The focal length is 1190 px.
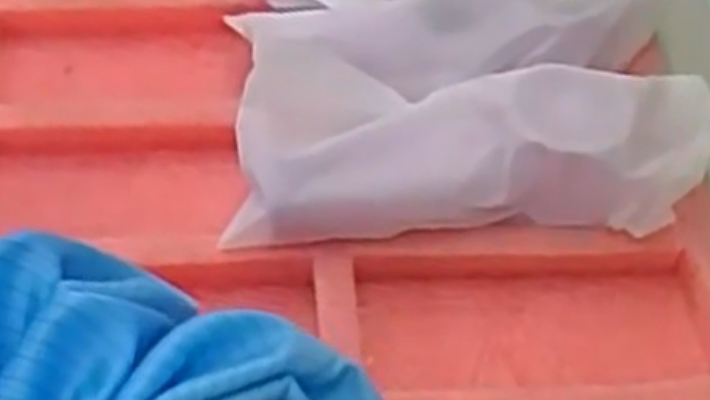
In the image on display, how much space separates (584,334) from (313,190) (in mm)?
123

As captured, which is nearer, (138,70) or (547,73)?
(547,73)

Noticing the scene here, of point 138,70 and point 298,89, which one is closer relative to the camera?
point 298,89

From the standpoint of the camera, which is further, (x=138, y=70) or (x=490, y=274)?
(x=138, y=70)

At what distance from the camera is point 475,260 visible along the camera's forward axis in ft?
1.60

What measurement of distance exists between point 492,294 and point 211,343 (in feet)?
0.65

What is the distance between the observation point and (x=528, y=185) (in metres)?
0.48

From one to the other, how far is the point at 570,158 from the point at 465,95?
54mm

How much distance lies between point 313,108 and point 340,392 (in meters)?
0.17

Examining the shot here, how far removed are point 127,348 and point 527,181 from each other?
8.45 inches

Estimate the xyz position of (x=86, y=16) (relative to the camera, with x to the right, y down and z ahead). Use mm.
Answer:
(-128, -87, 585)

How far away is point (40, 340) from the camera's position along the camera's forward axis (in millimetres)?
302

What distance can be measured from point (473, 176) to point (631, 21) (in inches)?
5.15

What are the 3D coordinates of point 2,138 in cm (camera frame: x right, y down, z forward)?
(-15.3, -2.6, 52.9)

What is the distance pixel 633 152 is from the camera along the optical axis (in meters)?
0.48

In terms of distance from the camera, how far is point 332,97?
48.5 cm

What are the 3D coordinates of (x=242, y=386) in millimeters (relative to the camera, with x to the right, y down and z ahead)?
(-30, 49, 314)

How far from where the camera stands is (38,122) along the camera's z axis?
1.736 feet

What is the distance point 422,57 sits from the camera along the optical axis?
20.86 inches

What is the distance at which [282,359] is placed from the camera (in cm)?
32.2

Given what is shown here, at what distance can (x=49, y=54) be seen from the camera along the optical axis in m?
0.58
